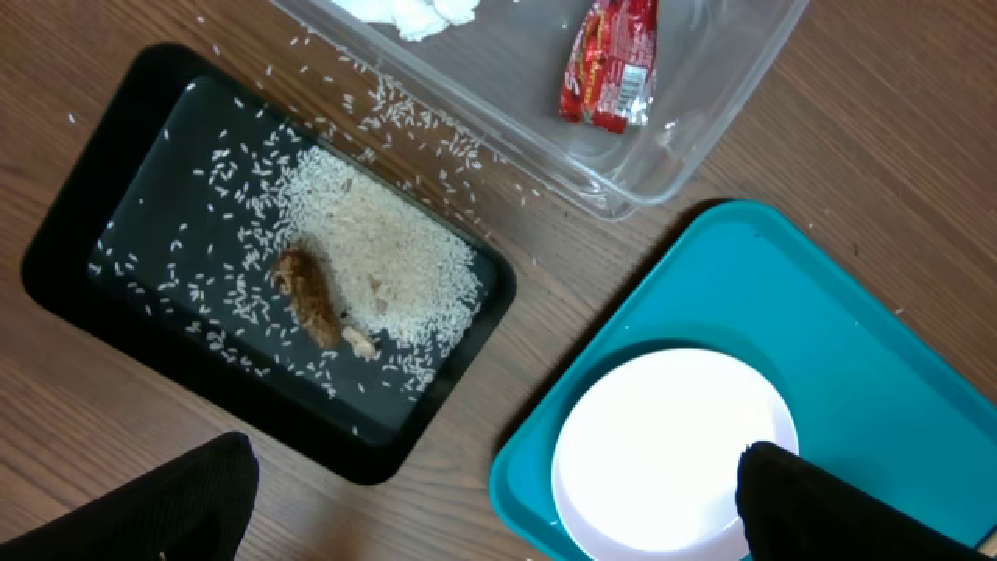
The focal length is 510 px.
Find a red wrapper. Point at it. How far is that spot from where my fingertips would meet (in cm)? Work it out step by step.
Where the fingertips would meet: at (496, 461), depth ~ 9.5 cm
Red wrapper: at (611, 64), depth ~ 32.1 cm
Ahead = object depth - fingertip depth = 32.1 - 9.5 = 22.6 cm
Right of the fingertips ~ 7.1 cm
Down from the fingertips ~ -17.3 cm
Straight-line distance = sqrt(ahead**2 + right**2 + down**2) = sqrt(22.6**2 + 7.1**2 + (-17.3)**2) = 29.3 cm
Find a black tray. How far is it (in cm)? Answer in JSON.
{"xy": [133, 194], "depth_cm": 34.0}
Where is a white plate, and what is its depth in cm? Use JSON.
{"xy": [662, 426], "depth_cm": 38.7}
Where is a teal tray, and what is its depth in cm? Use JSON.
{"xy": [745, 295], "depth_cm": 37.8}
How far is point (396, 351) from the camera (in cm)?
36.7
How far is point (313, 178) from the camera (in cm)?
34.4
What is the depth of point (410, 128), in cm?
34.7
